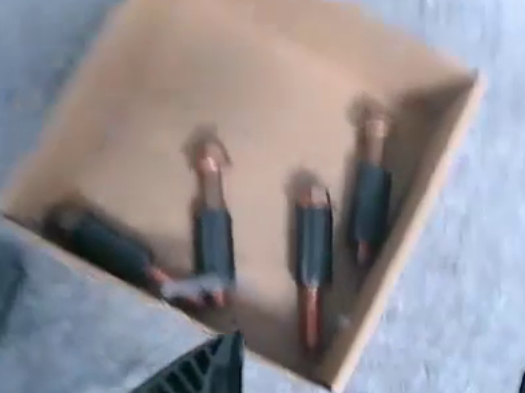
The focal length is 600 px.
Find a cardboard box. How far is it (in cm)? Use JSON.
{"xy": [218, 40], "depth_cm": 30.8}
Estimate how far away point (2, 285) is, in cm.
26.4
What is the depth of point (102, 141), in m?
0.29
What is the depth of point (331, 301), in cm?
28.6
